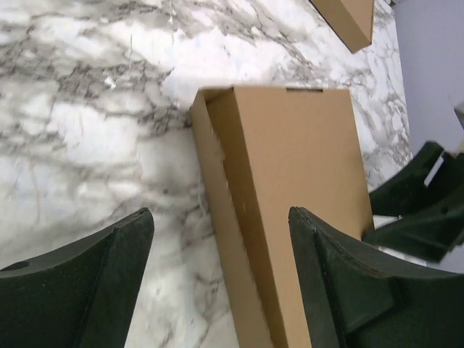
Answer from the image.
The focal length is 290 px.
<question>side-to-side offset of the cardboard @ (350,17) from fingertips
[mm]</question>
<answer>right 183 millimetres</answer>
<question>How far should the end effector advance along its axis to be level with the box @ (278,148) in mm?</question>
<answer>~81 millimetres</answer>
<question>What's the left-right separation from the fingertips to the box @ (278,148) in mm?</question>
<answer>right 42 millimetres</answer>
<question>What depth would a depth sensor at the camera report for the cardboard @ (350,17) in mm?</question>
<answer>~419 millimetres</answer>
